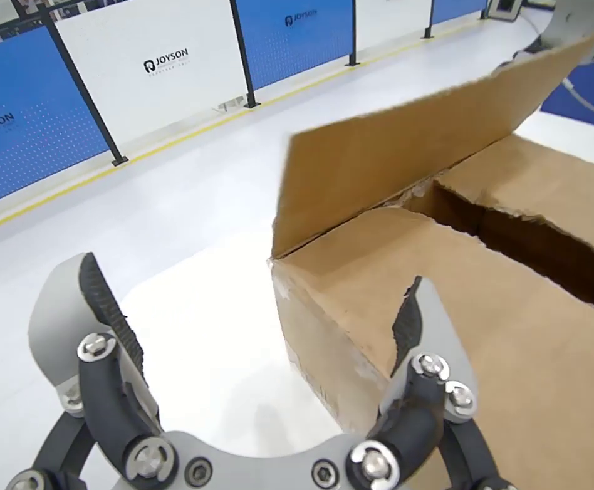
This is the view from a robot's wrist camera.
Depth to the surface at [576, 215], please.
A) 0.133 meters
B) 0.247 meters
B) 0.247 meters
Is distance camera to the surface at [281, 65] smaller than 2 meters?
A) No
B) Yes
A) No
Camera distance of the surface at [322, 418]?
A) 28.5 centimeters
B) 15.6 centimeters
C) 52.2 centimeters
A) 28.5 centimeters
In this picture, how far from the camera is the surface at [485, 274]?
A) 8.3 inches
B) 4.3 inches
A) 8.3 inches
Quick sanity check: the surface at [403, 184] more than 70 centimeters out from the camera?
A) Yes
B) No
B) No
